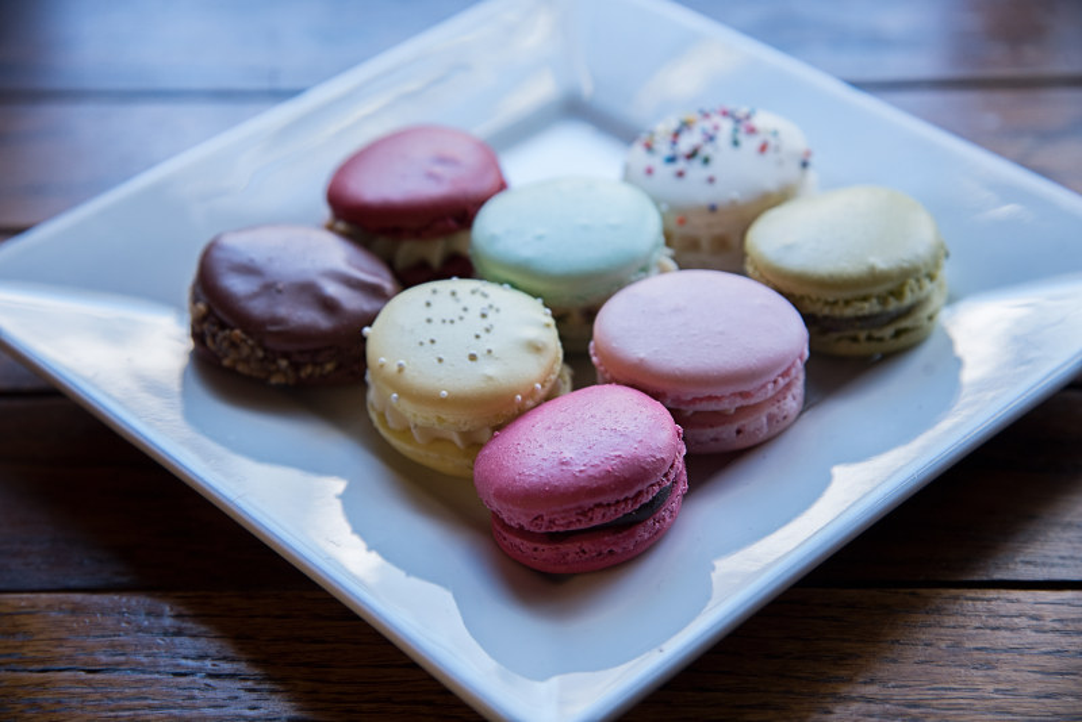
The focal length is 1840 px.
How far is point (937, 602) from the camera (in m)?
0.365
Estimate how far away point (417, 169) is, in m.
0.433
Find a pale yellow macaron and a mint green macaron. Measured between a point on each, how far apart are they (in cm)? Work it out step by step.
Pale yellow macaron: at (457, 368), depth ≈ 38.3 cm
Mint green macaron: at (570, 246), depth ≈ 41.2 cm
Gap in the image plane ≈ 3.6 cm
Depth gap = 41.2 − 38.3 = 2.9 cm
Total distance = √(gap in the image plane² + depth gap²) = √(3.6² + 2.9²) = 4.6 cm
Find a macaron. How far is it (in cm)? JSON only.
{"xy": [706, 353], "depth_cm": 38.1}
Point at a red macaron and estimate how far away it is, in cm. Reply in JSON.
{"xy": [584, 479], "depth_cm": 35.5}
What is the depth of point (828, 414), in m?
0.395
